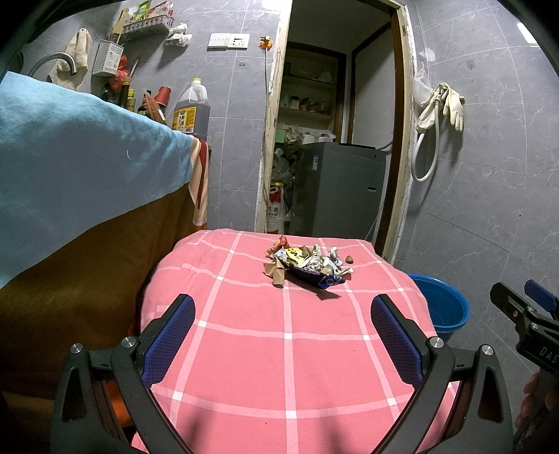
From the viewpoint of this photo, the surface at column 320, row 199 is 1286 millimeters away.
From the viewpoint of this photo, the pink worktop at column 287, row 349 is 221 millimeters away.
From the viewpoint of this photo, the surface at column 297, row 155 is 1644 millimeters away.
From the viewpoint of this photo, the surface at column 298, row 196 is 1650 millimeters away.
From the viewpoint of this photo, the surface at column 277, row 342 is 231 millimeters away.
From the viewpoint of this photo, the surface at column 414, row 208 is 992 millimeters away.
